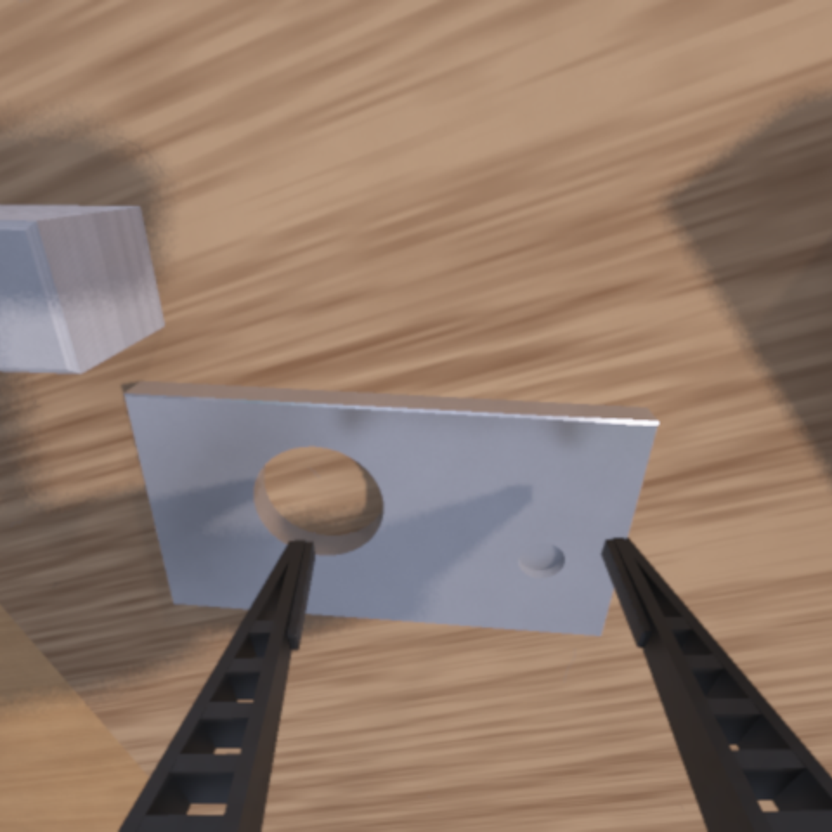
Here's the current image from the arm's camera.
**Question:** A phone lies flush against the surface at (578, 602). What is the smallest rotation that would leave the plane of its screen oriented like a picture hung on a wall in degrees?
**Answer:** 90°

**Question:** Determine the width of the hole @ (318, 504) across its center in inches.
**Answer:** 1.4 inches

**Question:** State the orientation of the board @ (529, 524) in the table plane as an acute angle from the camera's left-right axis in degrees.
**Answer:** 2°

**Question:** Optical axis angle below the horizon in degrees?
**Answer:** 64°

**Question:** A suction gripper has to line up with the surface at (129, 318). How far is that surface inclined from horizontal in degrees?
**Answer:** 90°

